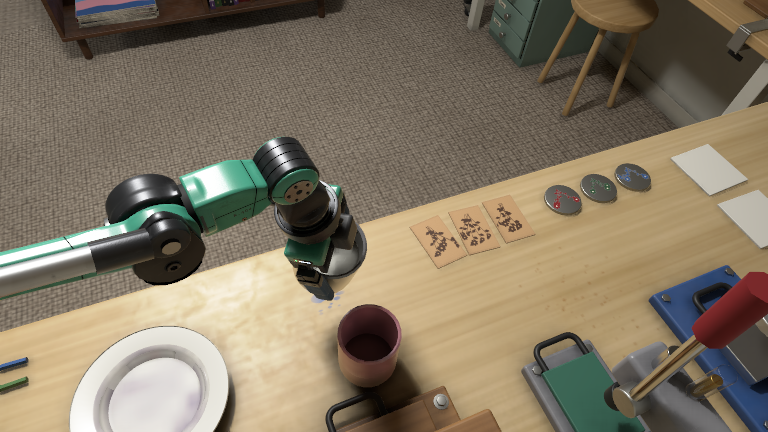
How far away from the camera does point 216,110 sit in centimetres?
208.0

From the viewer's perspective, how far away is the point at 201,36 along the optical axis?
2.372 m

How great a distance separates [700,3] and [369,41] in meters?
1.434

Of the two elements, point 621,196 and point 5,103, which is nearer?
point 621,196

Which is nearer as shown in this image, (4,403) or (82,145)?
(4,403)

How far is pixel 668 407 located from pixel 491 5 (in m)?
2.601

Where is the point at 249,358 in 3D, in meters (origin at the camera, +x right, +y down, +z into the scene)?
(-0.165, 0.175, 0.617)

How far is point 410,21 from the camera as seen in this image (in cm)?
254.5

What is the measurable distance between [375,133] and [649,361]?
1.680 m

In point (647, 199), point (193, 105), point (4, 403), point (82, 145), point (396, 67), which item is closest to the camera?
point (4, 403)

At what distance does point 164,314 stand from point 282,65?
183.1 centimetres

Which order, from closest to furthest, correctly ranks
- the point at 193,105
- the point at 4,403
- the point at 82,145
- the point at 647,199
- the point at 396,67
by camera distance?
the point at 4,403, the point at 647,199, the point at 82,145, the point at 193,105, the point at 396,67

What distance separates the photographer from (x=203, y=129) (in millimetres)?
2011

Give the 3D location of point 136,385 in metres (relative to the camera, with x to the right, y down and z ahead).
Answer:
(-0.288, 0.197, 0.585)

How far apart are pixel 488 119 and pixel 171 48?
1.473 metres

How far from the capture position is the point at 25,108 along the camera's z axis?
2.024m

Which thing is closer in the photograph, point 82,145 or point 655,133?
point 82,145

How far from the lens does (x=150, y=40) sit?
2.332 metres

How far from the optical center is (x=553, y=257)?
0.731 m

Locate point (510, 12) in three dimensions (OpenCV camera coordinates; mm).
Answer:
(576, -926, 2288)

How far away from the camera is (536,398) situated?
604mm

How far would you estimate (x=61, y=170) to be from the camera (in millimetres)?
1845

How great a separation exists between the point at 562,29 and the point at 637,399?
2171mm
